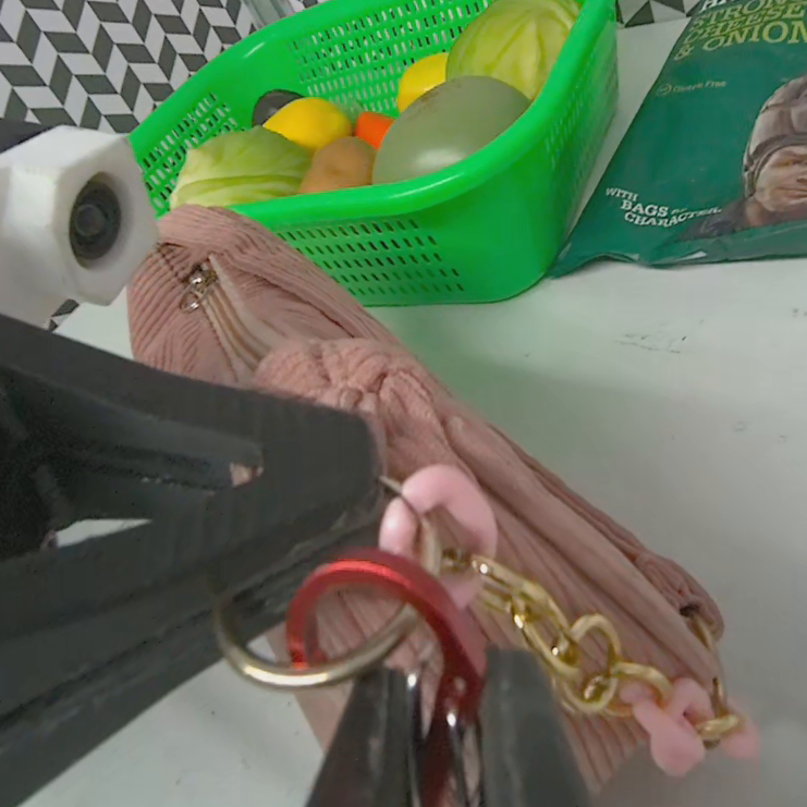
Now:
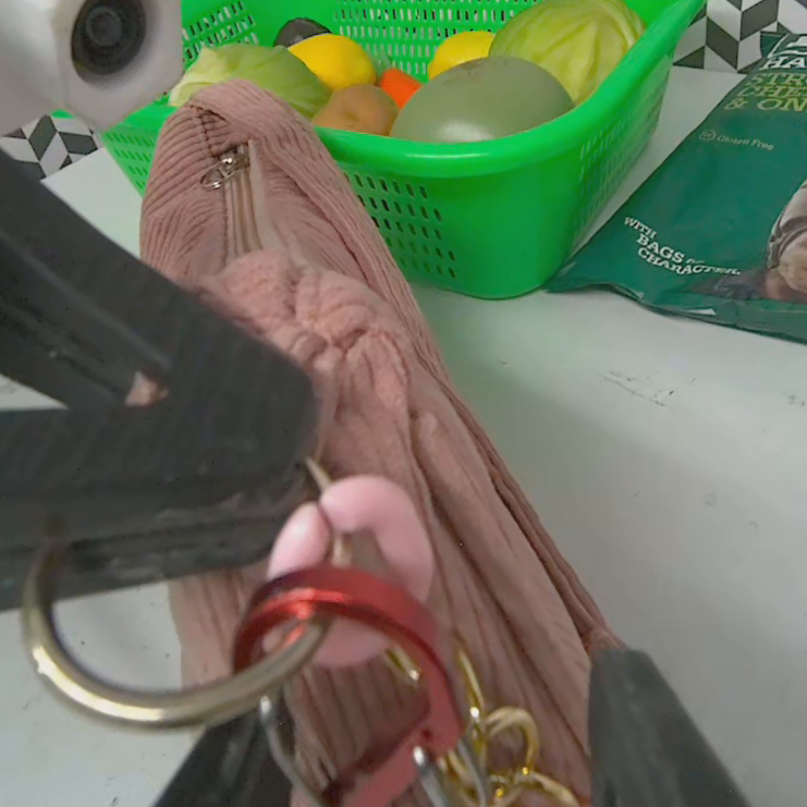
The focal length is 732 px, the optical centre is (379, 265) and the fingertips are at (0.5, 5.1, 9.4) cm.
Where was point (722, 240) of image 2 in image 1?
[699, 183]
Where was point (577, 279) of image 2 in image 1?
[576, 258]
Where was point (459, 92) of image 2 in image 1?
[423, 124]
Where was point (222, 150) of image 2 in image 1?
[188, 273]
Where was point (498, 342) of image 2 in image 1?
[517, 339]
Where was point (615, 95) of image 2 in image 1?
[564, 82]
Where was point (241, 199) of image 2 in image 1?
[222, 310]
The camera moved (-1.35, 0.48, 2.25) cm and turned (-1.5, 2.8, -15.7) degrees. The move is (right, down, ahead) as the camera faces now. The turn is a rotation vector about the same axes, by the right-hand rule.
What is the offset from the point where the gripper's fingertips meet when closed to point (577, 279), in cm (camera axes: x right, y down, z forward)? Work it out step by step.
Same point in image 1: (576, 258)
Lens distortion: small
Corrected for the turn = (576, 258) rotated by (1.5, -2.8, 15.7) degrees = (536, 287)
Shift in x = 536 − 577 = -41 px
Pixels from centre = 536 − 379 = 157 px
Depth = (focal length × move right − pixels from centre × move ahead) ÷ shift = (732 × (-1.35) − 157 × 2.25) ÷ (-41) = (-988.2 − 353.25) ÷ (-41) = -1341.45 ÷ (-41) = 32.7 cm
Right of the camera = (x − centre x) × depth ÷ focal length = (577 − 379) × 32.7 ÷ 732 = 8.8 cm
Down from the camera = (y − centre y) × depth ÷ focal length = (279 − 265) × 32.7 ÷ 732 = 0.6 cm
Offset = (right, down, depth) − fingertips = (8.8, 0.6, 32.7) − (0.5, 5.1, 9.4) = (8.3, -4.5, 23.3) cm
Is that point where the fingertips would close? no
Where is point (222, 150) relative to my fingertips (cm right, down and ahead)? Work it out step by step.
Same point in image 1: (188, 273)
Lens distortion: small, but non-square pixels can throw off triangulation
Depth by eye ≈ 19.3 cm
Right of the camera ≈ -4.1 cm
Down from the camera ≈ -2.8 cm
Offset = (right, down, depth) − fingertips = (-4.1, -2.8, 19.3) − (0.5, 5.1, 9.4) = (-4.6, -7.9, 9.9) cm
Is that point where the fingertips would close? no
